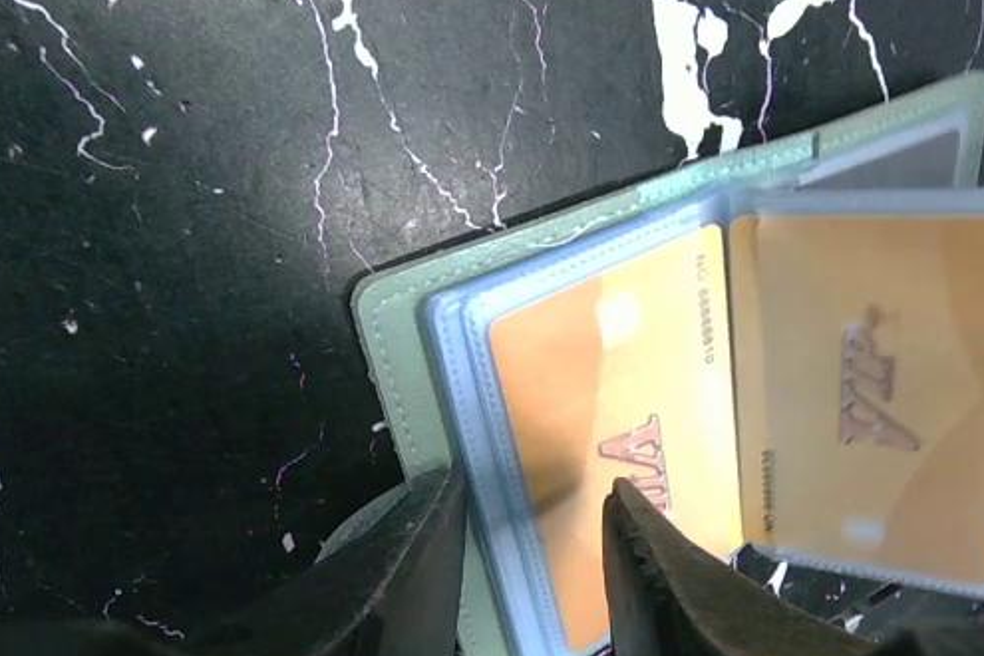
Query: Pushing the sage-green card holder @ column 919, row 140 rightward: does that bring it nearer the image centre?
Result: No.
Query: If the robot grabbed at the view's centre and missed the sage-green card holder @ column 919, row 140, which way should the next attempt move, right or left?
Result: Right.
